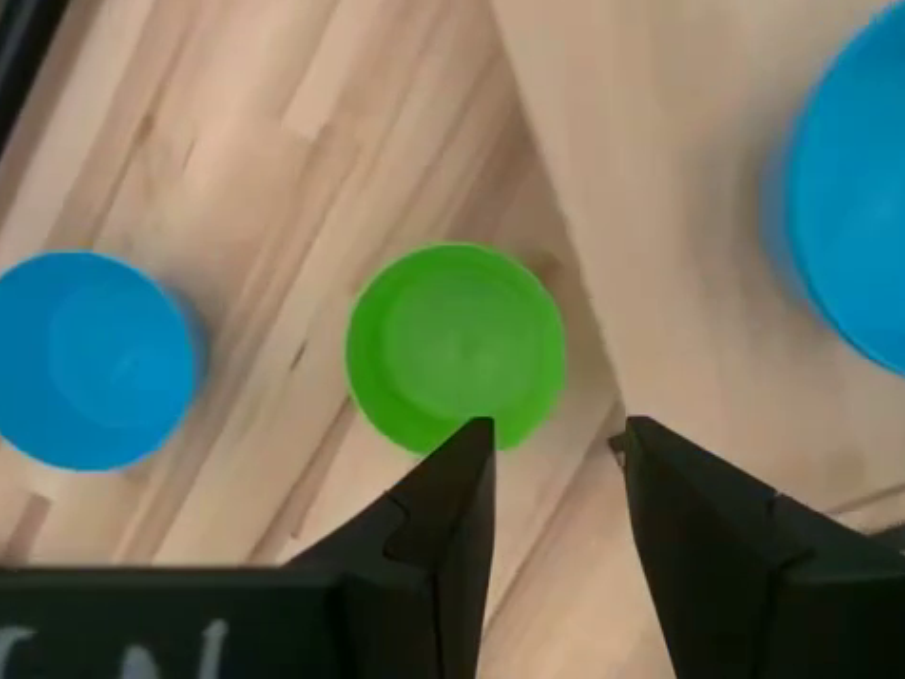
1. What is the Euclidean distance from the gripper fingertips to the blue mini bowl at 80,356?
approx. 0.335 m
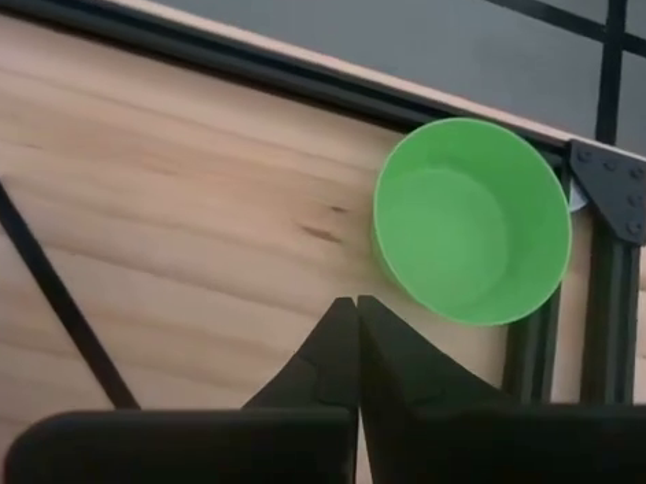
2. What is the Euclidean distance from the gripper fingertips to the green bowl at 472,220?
approx. 0.207 m
